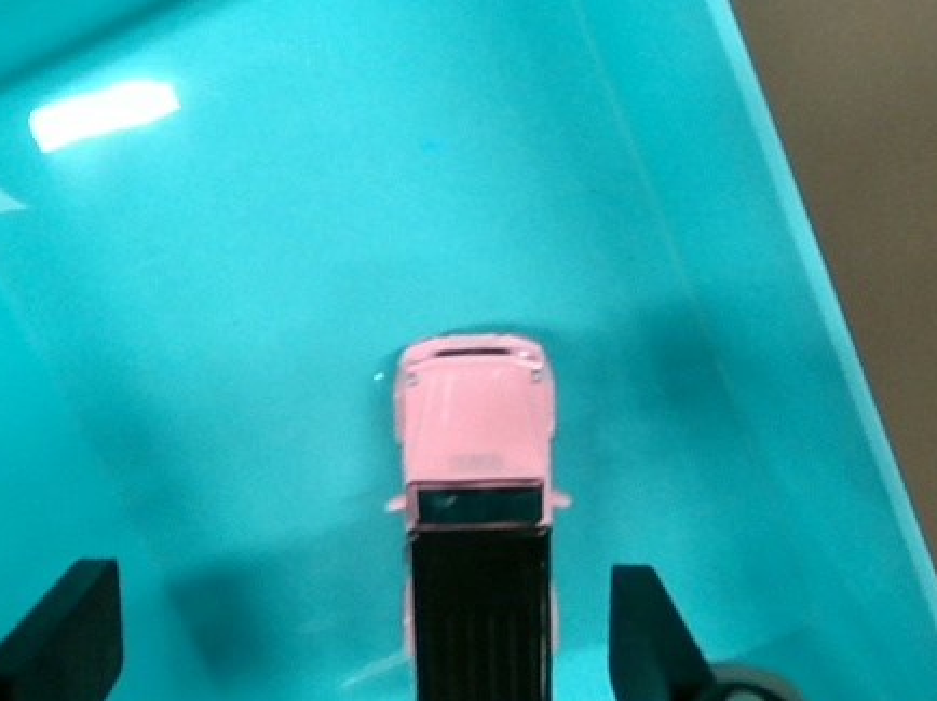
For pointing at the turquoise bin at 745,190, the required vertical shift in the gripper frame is up.
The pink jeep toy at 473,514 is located 10 centimetres from the end effector's fingertips.
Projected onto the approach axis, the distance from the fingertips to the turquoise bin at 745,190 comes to 4 centimetres.
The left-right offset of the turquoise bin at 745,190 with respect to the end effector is 9 centimetres right.
